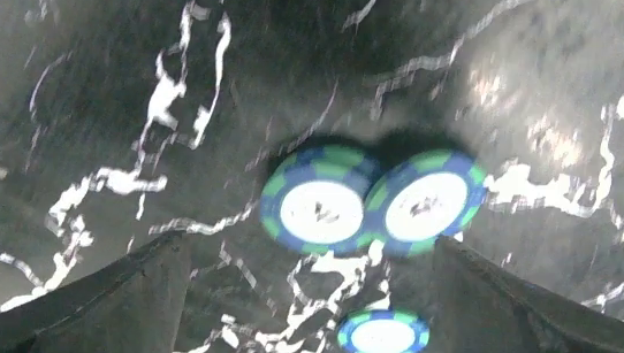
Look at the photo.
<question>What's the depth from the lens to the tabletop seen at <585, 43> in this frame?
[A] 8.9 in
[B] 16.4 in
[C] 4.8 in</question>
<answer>C</answer>
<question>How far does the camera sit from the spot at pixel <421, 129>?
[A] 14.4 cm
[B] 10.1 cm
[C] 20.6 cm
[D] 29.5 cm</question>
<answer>A</answer>
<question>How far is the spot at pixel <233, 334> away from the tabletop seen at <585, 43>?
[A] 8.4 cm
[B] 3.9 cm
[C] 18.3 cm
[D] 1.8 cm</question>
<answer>C</answer>
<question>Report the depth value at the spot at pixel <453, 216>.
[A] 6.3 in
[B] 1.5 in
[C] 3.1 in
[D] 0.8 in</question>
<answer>A</answer>
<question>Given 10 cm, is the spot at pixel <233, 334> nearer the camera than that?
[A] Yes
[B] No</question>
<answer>B</answer>
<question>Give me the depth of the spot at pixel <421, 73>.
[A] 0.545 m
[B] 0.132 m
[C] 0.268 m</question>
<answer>B</answer>
